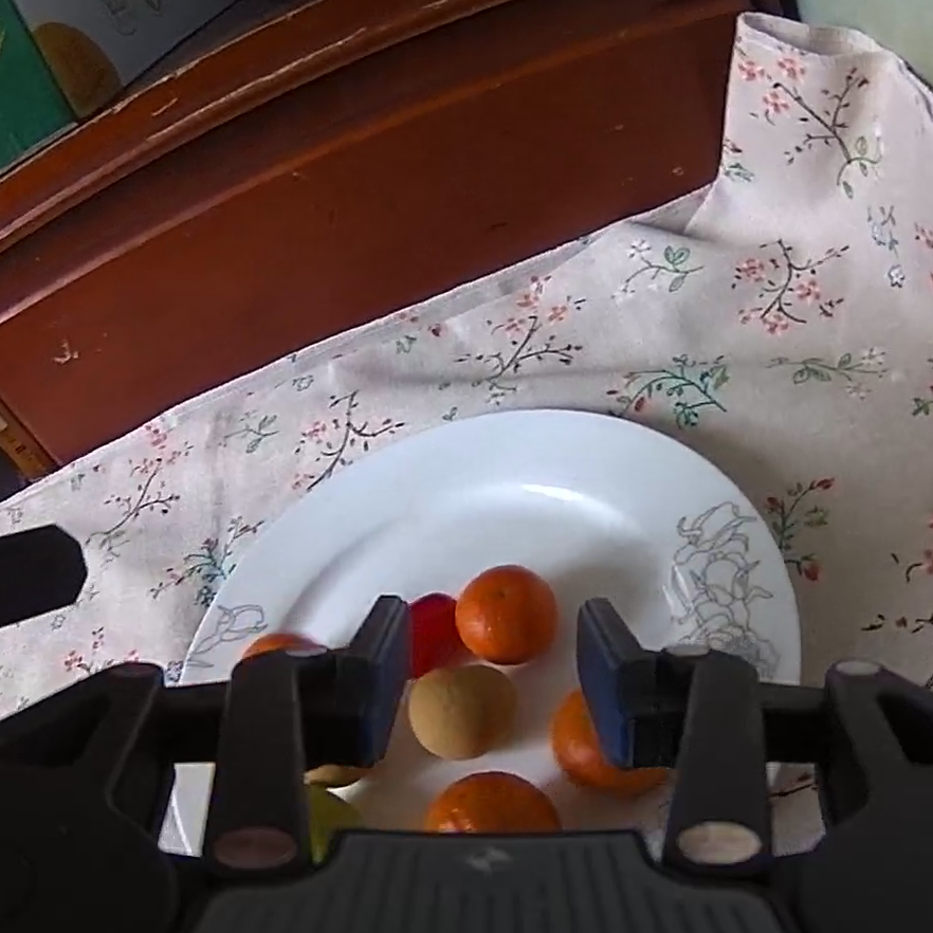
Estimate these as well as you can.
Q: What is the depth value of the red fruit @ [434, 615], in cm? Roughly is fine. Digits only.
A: 24
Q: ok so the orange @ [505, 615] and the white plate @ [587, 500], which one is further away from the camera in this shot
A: white plate
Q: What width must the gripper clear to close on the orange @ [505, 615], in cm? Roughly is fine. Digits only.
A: 3
